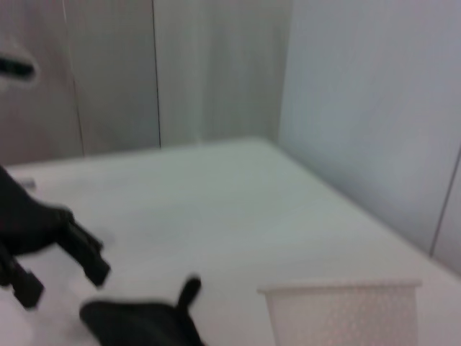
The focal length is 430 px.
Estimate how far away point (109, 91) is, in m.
1.833
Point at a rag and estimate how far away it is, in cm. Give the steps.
Position in the image: (137, 320)
Edges: (80, 317), (188, 311)
Span in pixels = sqrt((188 - 80)^2 + (317 - 311)^2) = 108 px
Actual span: about 9.5 cm
Depth = focal length * actual span / span in pixels = 430 * 9.5 / 108 = 37.8 cm
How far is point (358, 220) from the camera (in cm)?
61.4
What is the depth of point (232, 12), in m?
1.224
